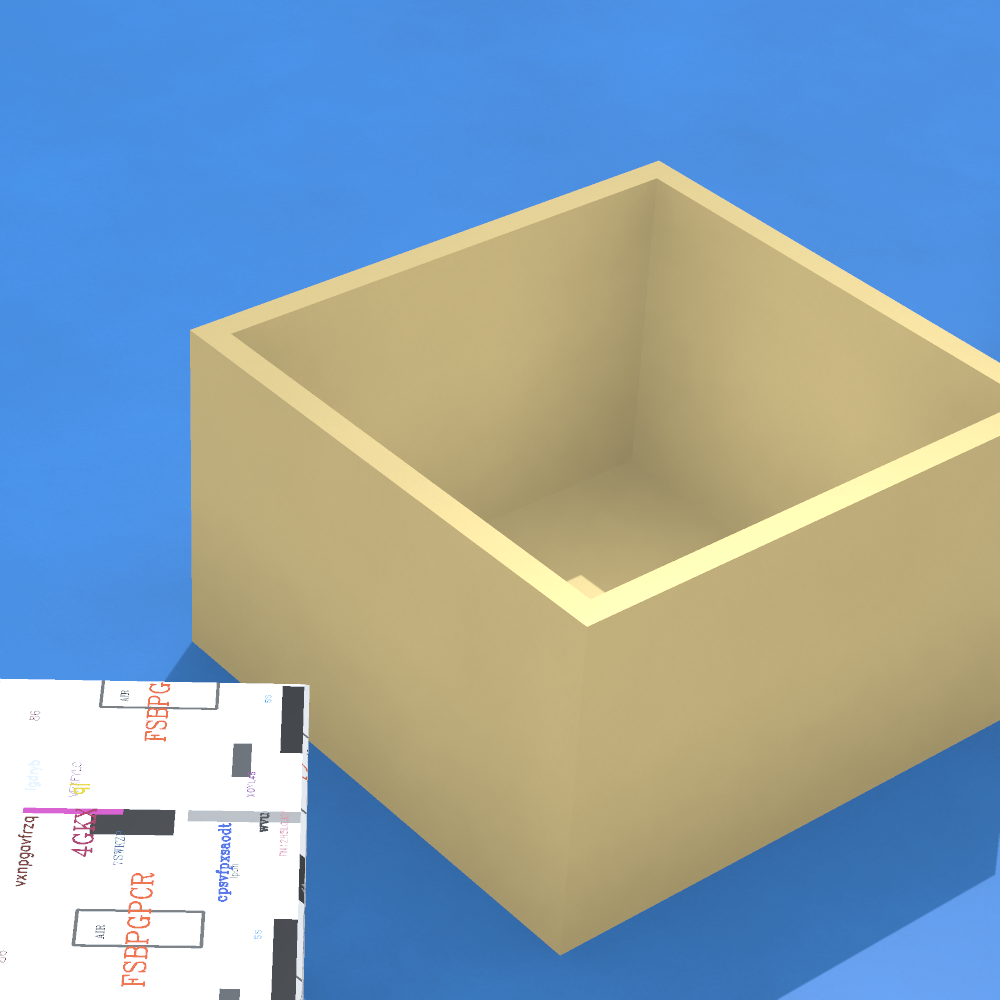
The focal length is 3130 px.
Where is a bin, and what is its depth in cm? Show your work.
Pixel: (609, 464)
Edges: (494, 220), (727, 865)
Size in the image = sqrt((727 - 494)^2 + (865 - 220)^2) = 686 px
Actual size ≈ 13.1 cm
Depth = focal length * actual size / size in the image = 3130 * 13.1 / 686 = 59.8 cm
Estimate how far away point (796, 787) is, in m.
0.548
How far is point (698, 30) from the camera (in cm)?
81.8
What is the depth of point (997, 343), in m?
0.695
